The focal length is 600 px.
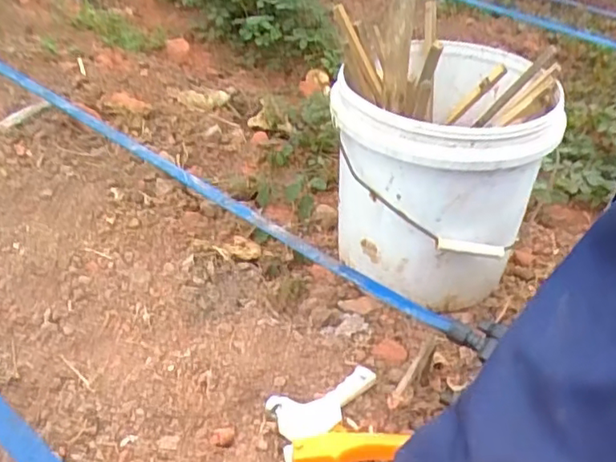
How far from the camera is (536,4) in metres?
2.376

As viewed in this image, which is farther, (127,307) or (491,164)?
(127,307)

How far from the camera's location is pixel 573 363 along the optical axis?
0.289 m

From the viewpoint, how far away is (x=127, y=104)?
1.053 metres

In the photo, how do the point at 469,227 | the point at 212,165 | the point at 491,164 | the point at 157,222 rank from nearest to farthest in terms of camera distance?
the point at 491,164, the point at 469,227, the point at 157,222, the point at 212,165

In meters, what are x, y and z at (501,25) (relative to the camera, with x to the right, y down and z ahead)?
(0.603, -0.641, 1.881)

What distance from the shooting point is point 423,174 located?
0.630 m

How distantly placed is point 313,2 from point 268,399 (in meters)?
1.455

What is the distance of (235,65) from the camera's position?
1667 millimetres

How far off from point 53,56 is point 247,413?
3.320ft

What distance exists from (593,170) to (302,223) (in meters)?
0.616

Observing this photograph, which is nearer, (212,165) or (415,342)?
(415,342)

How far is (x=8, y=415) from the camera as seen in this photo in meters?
0.525

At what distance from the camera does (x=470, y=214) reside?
663 millimetres

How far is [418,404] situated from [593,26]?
1.628 m

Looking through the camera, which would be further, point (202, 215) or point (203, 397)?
point (202, 215)

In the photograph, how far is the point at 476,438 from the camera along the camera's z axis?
0.306 m

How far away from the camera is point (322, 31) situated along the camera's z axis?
1.676 metres

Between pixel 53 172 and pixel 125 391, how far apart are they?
42.9 cm

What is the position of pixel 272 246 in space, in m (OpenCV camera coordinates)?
(-0.049, 0.021, 0.827)

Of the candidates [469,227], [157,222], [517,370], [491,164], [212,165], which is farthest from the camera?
[212,165]

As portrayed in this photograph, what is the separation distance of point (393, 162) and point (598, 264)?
352 millimetres

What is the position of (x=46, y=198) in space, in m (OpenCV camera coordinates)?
(-0.377, -0.047, 0.869)
